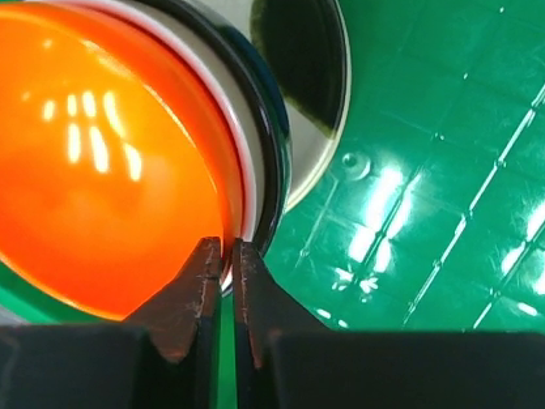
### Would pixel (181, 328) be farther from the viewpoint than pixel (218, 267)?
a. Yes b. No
b

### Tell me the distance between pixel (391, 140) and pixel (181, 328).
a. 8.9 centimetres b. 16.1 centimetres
b

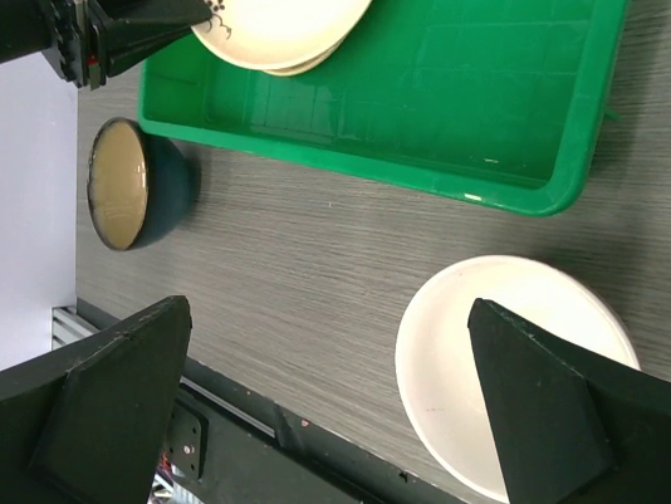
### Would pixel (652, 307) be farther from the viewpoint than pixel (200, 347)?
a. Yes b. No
b

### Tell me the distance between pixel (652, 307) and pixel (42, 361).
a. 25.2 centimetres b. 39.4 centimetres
a

